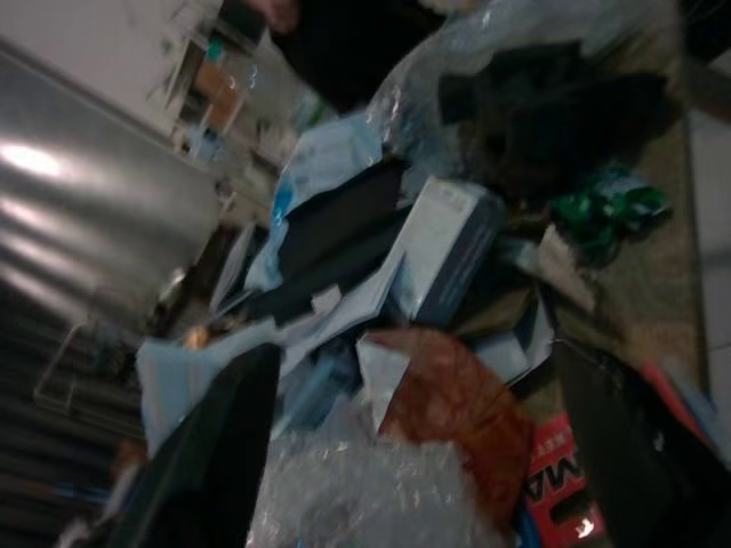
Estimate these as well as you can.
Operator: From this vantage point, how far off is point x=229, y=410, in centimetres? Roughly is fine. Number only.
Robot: 8
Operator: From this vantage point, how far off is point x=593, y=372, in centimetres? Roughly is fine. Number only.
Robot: 9
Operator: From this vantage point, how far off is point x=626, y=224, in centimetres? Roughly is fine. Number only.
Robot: 22
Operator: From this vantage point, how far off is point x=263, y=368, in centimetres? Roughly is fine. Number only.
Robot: 10
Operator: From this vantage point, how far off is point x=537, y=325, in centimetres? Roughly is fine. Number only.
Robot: 24
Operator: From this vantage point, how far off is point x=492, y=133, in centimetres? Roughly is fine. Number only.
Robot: 27
